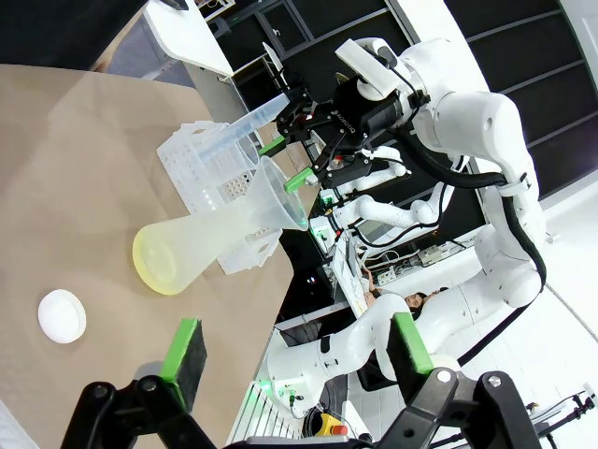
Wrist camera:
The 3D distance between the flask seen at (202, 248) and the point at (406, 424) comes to 0.358 metres.
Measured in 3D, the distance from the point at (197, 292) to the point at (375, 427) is 2.753 metres.
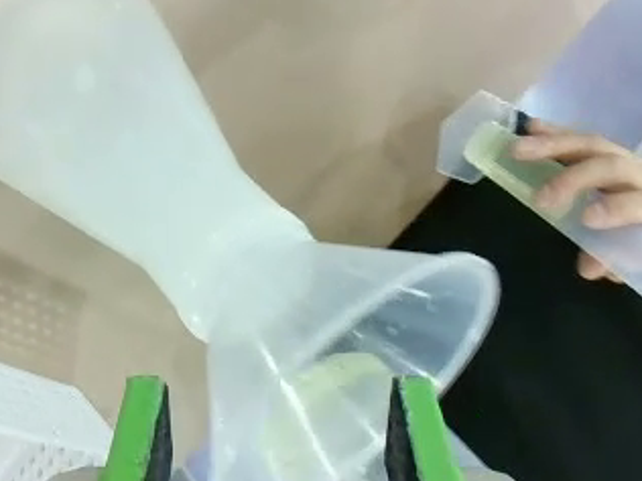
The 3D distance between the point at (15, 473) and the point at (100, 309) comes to 0.140 metres.
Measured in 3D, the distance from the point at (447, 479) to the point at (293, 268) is 0.101 metres.
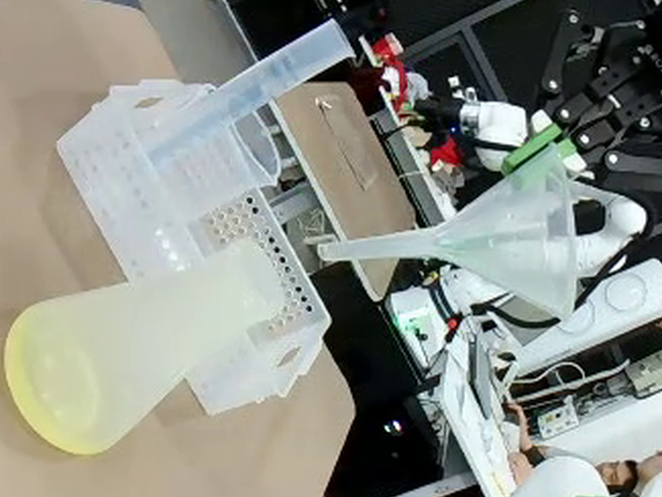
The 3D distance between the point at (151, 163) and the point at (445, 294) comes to 1.422 metres.
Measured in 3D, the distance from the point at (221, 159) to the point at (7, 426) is 0.420 metres.
